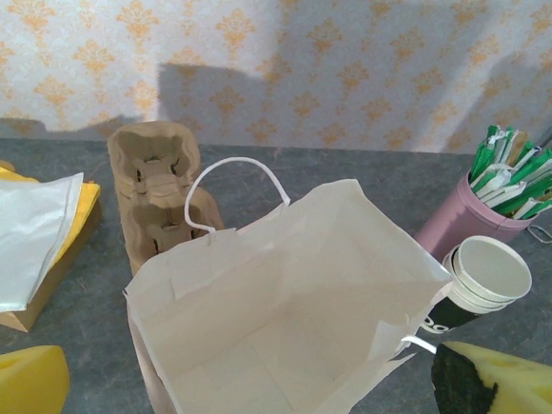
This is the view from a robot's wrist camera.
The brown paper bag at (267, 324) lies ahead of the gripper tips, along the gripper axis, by 32.7 centimeters.
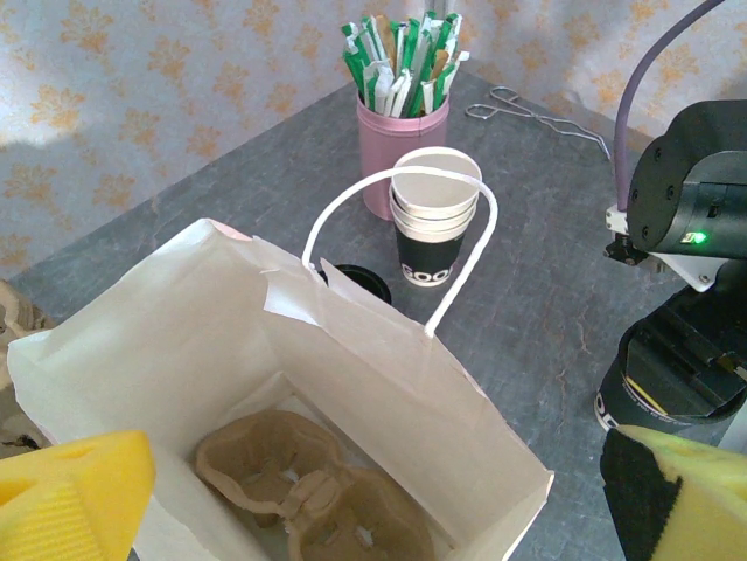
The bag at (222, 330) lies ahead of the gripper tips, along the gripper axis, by 20.4 centimeters.
